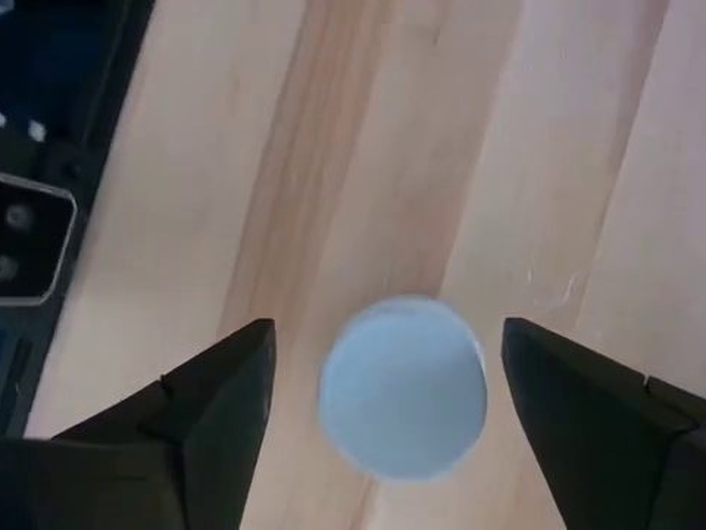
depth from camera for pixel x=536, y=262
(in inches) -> About 6.5 in from the camera.
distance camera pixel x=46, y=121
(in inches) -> Around 7.6 in.
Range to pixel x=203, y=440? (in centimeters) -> It's roughly 6.8 cm from the lens.
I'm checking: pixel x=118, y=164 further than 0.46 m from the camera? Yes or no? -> no
